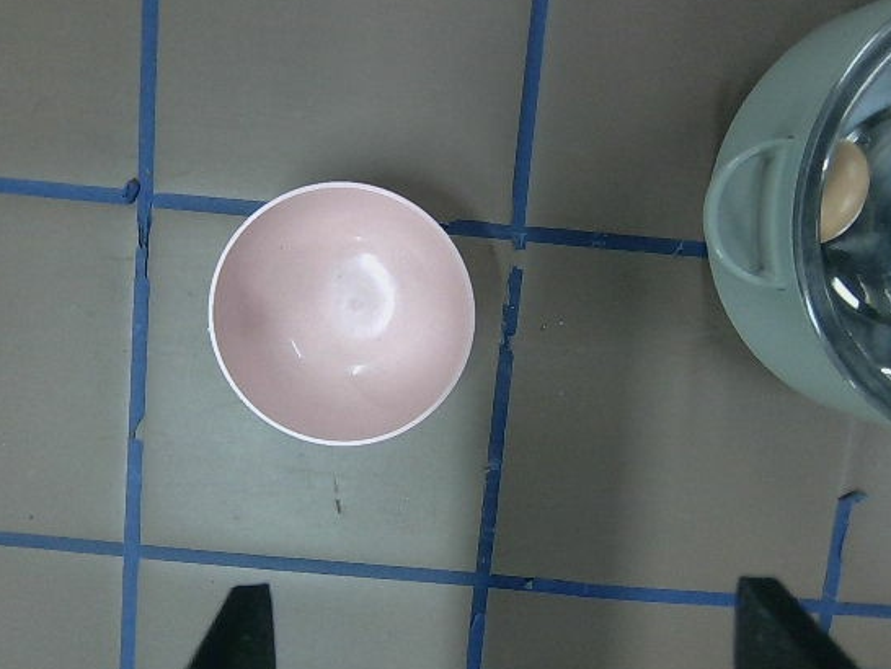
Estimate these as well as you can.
The pink bowl located at [343, 307] and the egg located at [847, 181] sit about 297 mm from each other.
In reality, the pink bowl located at [343, 307] is 147 mm wide.
Between the pink bowl located at [343, 307] and the egg located at [847, 181], the one more in the foreground is the egg.
